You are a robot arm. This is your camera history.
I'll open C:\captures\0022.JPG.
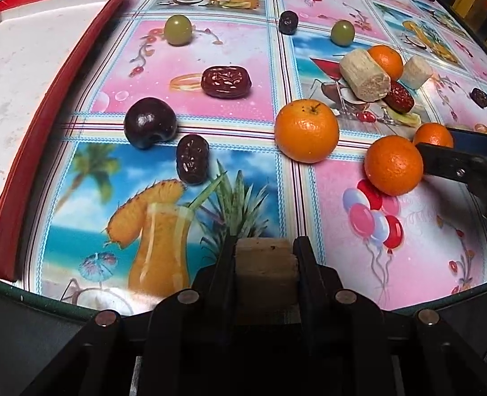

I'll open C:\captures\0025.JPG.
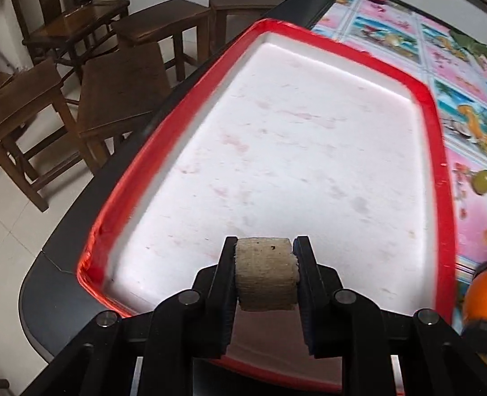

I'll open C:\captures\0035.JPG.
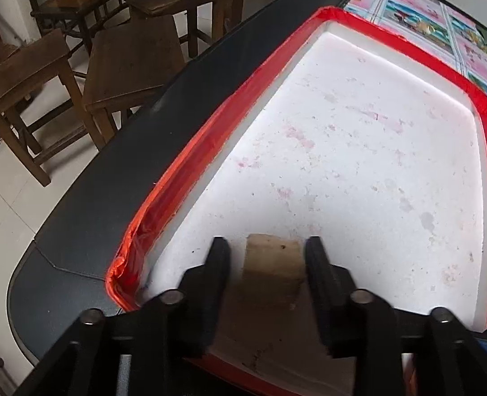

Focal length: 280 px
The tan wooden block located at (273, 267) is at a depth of 4.1 inches.
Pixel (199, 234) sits 5.5 inches from the camera.
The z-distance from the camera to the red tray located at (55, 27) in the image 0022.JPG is 7.9 inches.
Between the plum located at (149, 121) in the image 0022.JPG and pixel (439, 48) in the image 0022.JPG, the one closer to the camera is the plum located at (149, 121) in the image 0022.JPG.
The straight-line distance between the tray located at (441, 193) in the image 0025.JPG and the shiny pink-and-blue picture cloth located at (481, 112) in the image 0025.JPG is 9.8 inches.
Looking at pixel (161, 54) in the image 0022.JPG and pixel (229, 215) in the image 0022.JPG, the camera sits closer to pixel (229, 215) in the image 0022.JPG.
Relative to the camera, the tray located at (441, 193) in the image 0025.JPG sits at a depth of 7.1 inches.
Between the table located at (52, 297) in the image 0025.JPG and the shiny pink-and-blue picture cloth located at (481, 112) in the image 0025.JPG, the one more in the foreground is the table.
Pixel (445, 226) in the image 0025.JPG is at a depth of 6.5 inches.
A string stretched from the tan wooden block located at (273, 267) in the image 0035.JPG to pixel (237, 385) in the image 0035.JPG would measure 1.9 inches.
